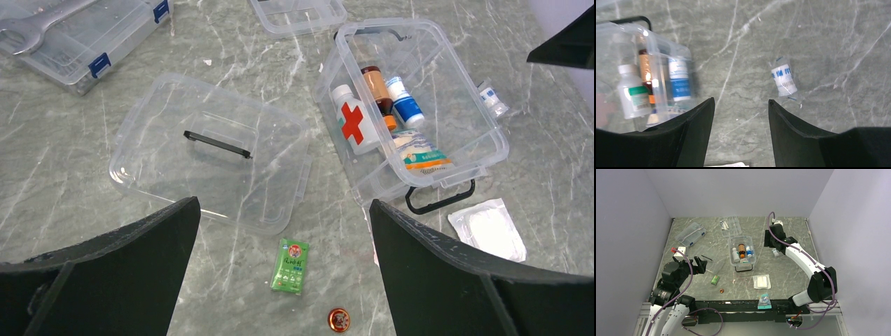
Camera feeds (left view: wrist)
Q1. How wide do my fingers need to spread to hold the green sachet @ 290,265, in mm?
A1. 35 millimetres

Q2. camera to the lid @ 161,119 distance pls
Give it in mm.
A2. 391 millimetres

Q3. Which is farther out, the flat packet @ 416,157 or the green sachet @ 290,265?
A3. the flat packet

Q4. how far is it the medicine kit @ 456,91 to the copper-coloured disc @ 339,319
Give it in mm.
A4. 331 millimetres

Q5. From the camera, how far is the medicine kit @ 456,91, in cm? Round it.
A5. 41 centimetres

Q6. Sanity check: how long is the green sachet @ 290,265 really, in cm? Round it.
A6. 6 centimetres

